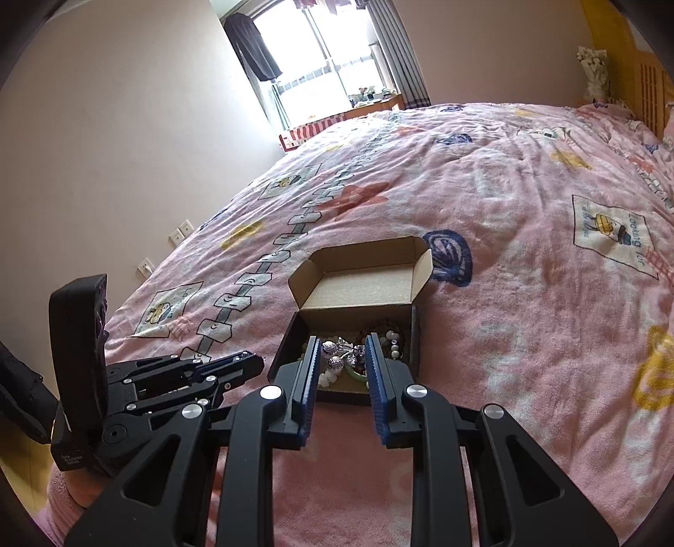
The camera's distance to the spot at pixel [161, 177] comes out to 130.0 cm.
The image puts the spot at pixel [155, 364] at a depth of 16.4 cm.
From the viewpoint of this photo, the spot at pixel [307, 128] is 210.0 cm away.
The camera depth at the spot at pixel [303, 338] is 31.8 cm.
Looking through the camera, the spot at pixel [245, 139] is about 184.8 cm away.
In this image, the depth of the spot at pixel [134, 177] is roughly 114.0 cm.
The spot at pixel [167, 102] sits 118.2 cm from the camera.
